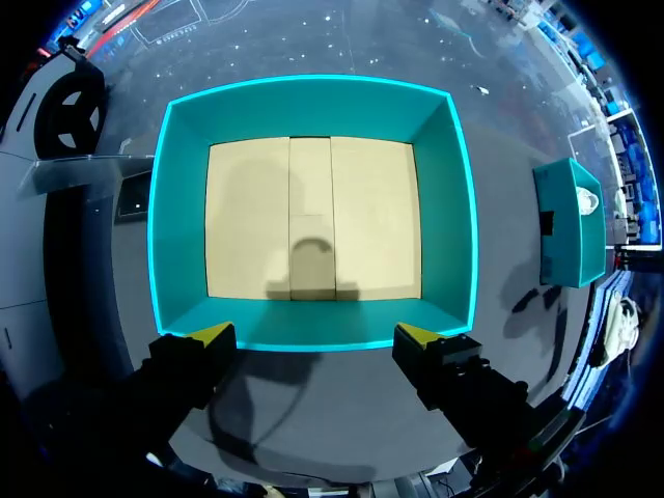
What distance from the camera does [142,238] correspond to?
1.067ft

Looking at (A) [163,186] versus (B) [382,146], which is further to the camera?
(B) [382,146]

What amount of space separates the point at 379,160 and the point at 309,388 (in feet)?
1.361

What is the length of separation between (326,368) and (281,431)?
0.203 meters

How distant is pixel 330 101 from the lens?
237mm

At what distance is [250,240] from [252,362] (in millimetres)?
215

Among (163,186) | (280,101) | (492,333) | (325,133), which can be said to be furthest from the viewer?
(492,333)

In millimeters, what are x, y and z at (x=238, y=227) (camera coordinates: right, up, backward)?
(-136, 32, -328)

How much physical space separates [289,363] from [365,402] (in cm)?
17.1

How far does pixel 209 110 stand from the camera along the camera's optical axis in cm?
22.5

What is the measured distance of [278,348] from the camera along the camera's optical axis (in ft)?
0.644

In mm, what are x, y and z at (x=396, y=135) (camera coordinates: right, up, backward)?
(118, 185, -312)

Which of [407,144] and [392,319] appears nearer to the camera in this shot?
[392,319]

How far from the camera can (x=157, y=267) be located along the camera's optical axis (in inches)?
7.87

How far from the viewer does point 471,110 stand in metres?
0.339

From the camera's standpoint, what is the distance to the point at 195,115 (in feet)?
0.746

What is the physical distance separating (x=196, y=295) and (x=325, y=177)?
0.270 m

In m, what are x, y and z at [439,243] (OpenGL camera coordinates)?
(0.163, 0.007, -0.283)

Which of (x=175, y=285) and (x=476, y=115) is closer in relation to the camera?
(x=175, y=285)

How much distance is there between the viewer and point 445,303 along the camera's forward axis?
263 mm

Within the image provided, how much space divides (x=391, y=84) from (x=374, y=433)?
620mm

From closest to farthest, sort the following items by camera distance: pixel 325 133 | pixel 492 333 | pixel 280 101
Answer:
pixel 280 101 → pixel 325 133 → pixel 492 333

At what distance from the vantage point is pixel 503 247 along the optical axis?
1.144 ft
